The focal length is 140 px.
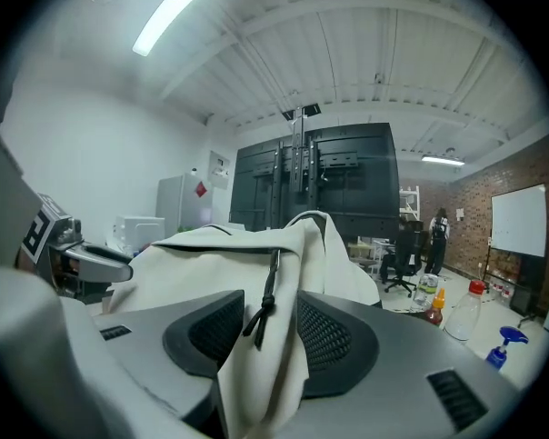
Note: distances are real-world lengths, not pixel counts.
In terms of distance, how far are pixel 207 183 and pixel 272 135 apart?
2.041 metres

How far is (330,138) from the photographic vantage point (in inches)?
31.26

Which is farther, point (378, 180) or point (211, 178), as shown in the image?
point (211, 178)

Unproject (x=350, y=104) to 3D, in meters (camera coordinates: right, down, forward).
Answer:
(1.221, -1.832, 1.683)

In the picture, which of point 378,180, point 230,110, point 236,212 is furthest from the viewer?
point 230,110

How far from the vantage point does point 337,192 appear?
753 millimetres

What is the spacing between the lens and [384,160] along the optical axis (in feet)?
2.098

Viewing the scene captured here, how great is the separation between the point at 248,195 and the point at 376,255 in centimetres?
286.5

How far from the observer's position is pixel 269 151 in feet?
3.343

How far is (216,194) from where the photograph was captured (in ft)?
7.655

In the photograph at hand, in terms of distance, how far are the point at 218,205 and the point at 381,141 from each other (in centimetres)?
240.7

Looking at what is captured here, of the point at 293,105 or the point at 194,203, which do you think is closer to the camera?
the point at 194,203

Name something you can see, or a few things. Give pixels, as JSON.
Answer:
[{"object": "black zipper pull cord", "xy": [264, 308]}]

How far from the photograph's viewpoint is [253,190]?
1.065 m

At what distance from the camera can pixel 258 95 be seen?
5.784 feet

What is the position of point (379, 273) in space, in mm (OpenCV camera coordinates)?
(1999, 1001, 2152)

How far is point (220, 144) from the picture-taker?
2.315m

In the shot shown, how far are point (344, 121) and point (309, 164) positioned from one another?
243.7 cm
